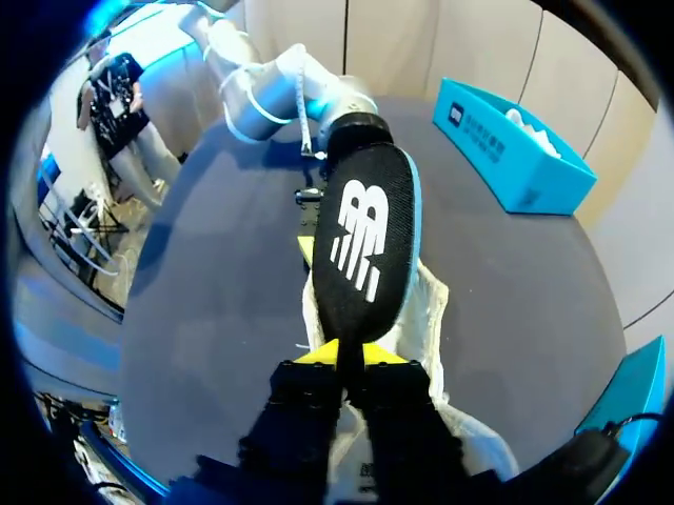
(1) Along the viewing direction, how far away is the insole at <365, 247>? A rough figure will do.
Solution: around 12 cm
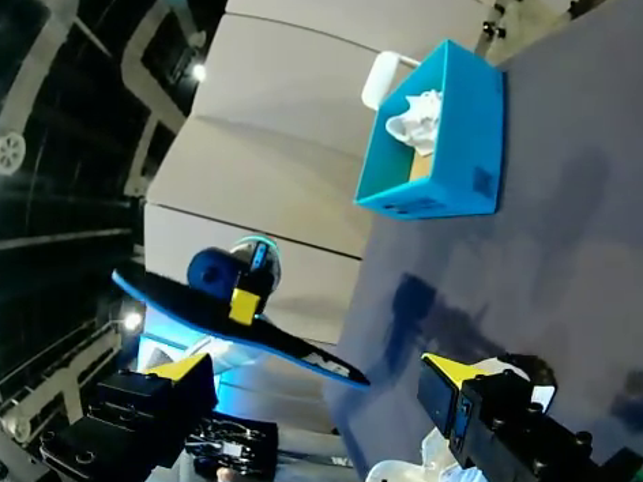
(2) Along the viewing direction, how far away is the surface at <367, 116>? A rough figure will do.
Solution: around 187 cm
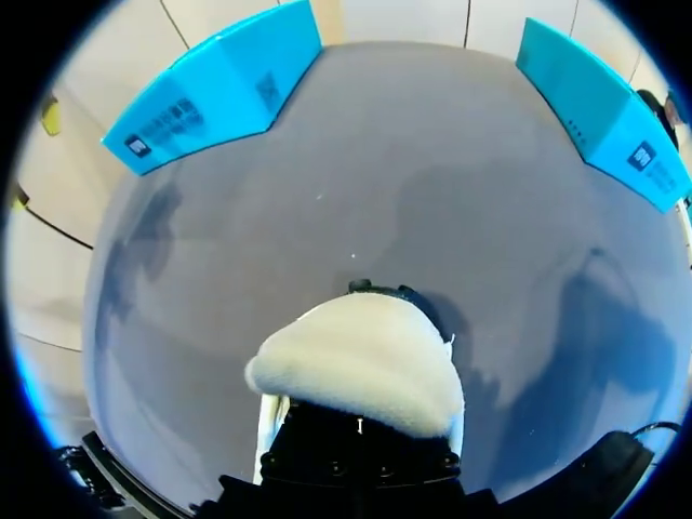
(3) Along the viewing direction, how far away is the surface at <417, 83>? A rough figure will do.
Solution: around 22 cm
